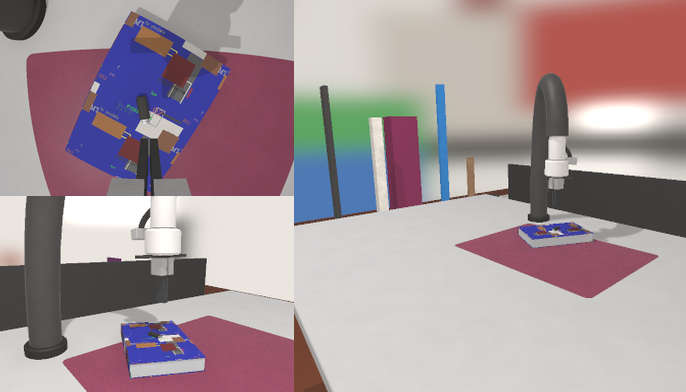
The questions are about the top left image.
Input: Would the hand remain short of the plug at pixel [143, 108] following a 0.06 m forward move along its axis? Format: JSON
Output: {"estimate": true}
